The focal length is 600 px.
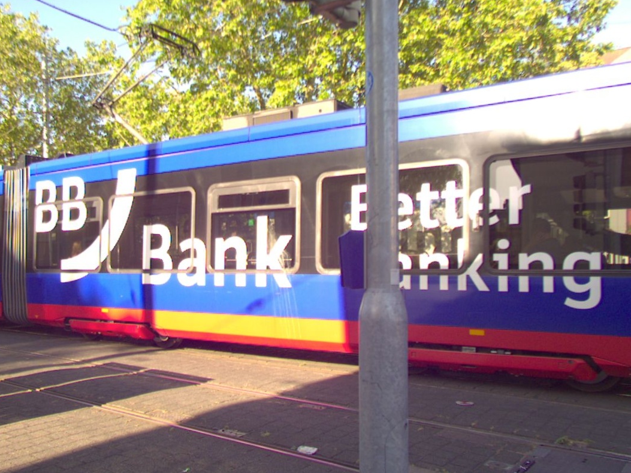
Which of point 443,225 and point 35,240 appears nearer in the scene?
point 443,225

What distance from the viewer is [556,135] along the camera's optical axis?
6542 millimetres

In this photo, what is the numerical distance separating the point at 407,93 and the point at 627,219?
18.8ft

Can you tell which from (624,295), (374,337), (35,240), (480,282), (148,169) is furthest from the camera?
(35,240)

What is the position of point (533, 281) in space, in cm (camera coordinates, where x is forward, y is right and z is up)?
(659, 221, -46)

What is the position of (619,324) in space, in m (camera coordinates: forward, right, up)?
(6.19, 2.84, -0.82)

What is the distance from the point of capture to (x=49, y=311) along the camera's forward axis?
33.5 feet

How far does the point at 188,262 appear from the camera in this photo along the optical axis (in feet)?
30.1

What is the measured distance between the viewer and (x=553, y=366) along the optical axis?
644cm

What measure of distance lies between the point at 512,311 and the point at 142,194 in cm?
559

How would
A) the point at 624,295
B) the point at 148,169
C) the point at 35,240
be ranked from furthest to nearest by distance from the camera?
1. the point at 35,240
2. the point at 148,169
3. the point at 624,295

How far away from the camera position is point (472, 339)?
687cm

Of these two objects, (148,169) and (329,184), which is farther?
(148,169)

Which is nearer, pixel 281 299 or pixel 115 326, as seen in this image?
pixel 281 299

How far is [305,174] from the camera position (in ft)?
25.9

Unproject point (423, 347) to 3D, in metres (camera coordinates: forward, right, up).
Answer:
(7.11, 1.21, -1.24)

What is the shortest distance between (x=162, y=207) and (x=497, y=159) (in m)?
7.25

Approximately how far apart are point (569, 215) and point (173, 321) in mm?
5746

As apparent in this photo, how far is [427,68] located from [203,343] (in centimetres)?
795

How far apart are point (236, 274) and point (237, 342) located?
963 millimetres

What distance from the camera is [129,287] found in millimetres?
9267

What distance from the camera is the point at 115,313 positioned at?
9.41 m

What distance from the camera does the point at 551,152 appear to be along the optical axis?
6551 mm
